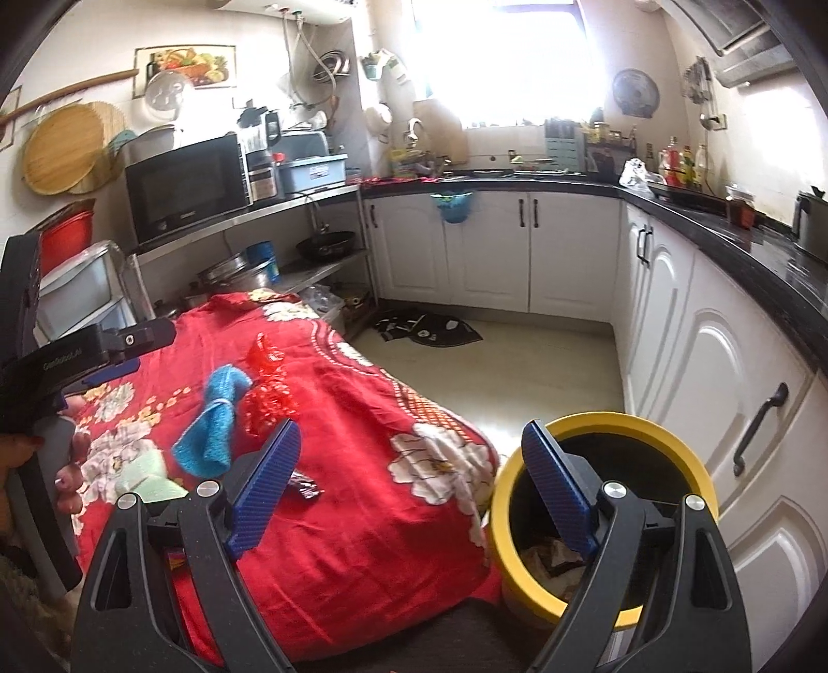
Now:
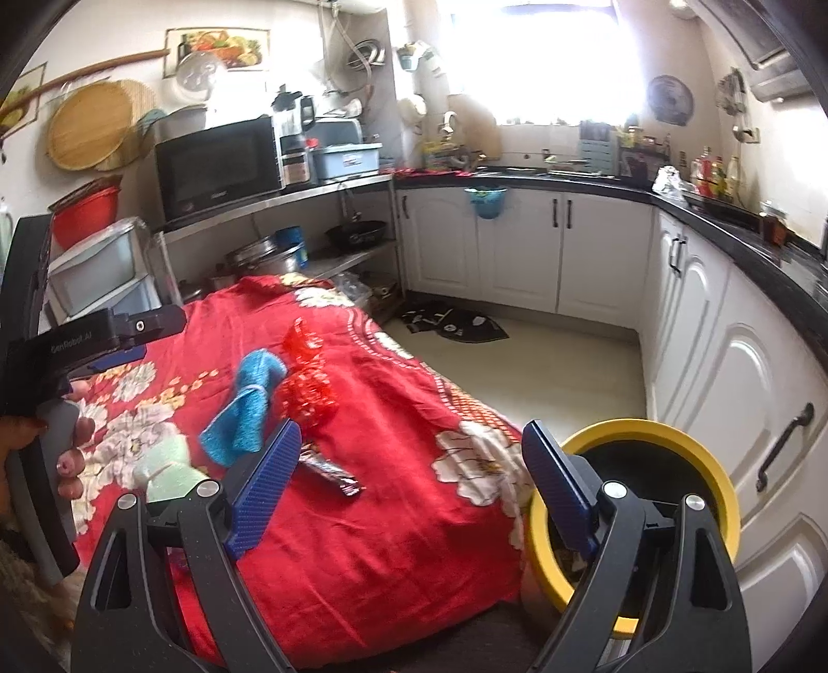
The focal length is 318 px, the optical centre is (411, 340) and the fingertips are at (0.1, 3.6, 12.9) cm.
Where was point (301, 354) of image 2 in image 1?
[264, 367]
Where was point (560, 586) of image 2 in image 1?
[525, 582]
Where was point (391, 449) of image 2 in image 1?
[348, 453]
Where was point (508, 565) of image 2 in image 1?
[471, 562]
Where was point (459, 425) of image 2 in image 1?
[413, 428]
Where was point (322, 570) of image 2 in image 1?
[284, 570]
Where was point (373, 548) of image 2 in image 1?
[331, 547]
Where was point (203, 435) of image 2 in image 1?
[175, 448]
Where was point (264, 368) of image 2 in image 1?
[230, 382]
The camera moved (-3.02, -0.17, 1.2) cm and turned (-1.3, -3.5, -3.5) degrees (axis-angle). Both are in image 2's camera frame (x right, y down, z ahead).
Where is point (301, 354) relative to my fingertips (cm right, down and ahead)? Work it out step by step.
Match in image 1: (264, 367)
Lens distortion: too large to triangulate
Depth ≈ 35.2 cm
Right of the camera ≈ -12.7 cm
Down from the camera ≈ 1.6 cm
Offset = (right, down, depth) - fingertips = (-12.7, 1.6, 35.2) - (0.1, 3.6, 12.9) = (-12.8, -2.0, 22.3) cm
Between the fingers? no
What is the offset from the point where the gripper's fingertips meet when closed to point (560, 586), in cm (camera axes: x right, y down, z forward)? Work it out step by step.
Match in image 1: (525, 582)
Lens distortion: too large to triangulate
Depth ≈ 18.5 cm
Right of the camera ≈ 12.5 cm
Down from the camera ≈ 20.8 cm
Offset = (right, down, depth) - fingertips = (12.5, 20.8, 18.5) - (0.1, 3.6, 12.9) = (12.4, 17.2, 5.6) cm
Between the fingers? no
